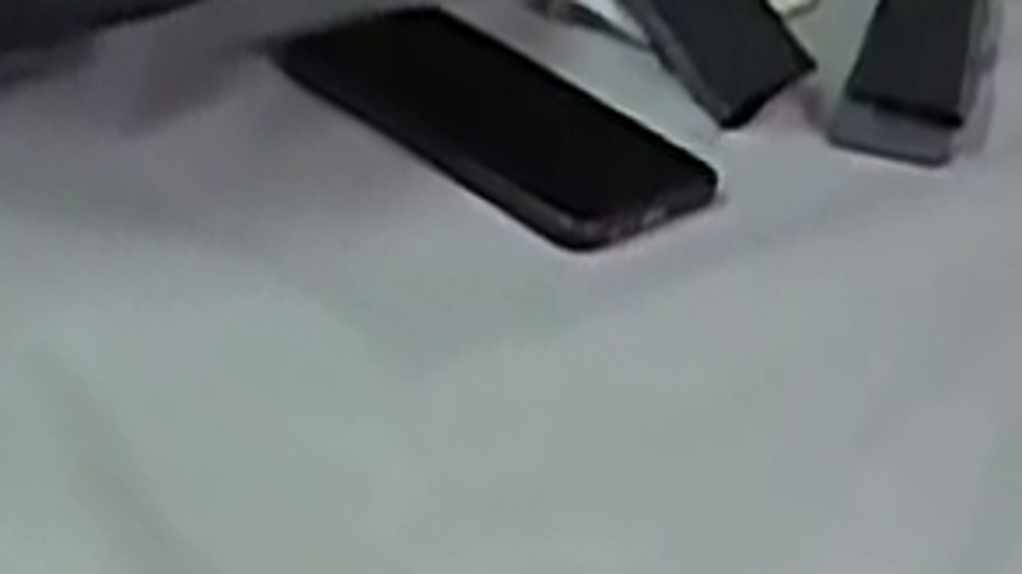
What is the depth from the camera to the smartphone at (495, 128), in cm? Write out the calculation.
Edge pixels: (333, 23), (669, 222)
Real size parallel to the image plane ≈ 13.8 cm
Size in the image = sqrt((669 - 333)^2 + (222 - 23)^2) = 391 px
Focal length ≈ 2330 px
Depth = focal length * real size / size in the image = 2330 * 13.8 / 391 = 82.2 cm
